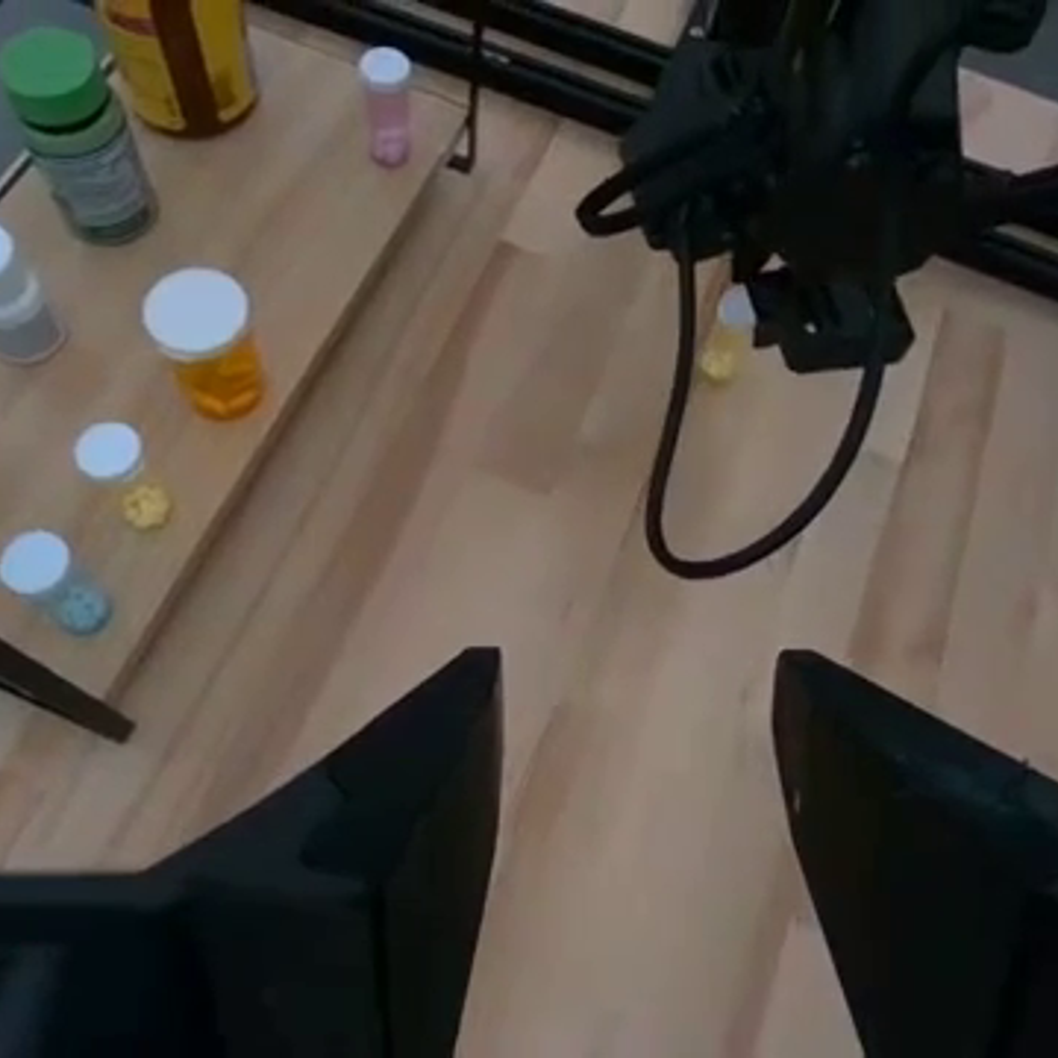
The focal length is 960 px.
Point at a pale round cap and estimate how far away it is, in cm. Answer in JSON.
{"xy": [198, 298], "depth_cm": 42.2}
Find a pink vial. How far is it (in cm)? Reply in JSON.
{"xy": [380, 63], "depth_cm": 49.9}
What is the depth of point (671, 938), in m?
0.443
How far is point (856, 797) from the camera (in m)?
0.085
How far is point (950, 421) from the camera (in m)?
0.582
